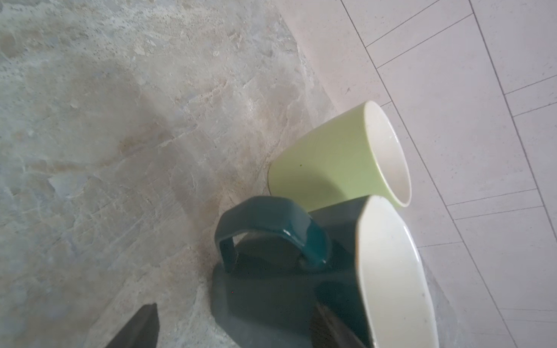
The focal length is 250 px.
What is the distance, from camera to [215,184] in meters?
0.201

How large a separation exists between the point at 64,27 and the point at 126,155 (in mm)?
86

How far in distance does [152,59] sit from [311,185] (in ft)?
0.527

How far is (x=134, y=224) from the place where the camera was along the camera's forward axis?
14.3 centimetres

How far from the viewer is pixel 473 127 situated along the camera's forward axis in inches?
18.80

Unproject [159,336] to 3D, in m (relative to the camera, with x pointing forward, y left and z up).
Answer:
(0.139, 0.070, -0.088)

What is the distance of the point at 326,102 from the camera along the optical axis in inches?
16.52

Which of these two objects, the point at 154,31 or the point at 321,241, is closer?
the point at 321,241

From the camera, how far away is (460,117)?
1.556ft

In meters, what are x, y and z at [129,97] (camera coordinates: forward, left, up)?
(0.162, 0.105, 0.050)

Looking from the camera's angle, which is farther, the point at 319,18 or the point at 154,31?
the point at 319,18

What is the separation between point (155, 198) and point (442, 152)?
1.685 feet

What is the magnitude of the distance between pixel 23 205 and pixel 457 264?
29.24 inches

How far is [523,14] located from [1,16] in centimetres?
55.2

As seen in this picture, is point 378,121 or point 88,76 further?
point 378,121

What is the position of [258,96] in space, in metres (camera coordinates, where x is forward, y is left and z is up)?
(0.280, 0.025, 0.080)

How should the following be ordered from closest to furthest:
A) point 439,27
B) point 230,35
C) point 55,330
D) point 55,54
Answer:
point 55,330 < point 55,54 < point 230,35 < point 439,27

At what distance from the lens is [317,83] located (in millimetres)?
412

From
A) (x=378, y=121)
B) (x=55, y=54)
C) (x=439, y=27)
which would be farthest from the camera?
(x=439, y=27)

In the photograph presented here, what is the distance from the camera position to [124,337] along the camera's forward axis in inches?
2.67

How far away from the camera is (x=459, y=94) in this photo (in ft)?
1.499

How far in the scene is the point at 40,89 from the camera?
0.396 feet

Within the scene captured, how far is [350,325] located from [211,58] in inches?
9.02
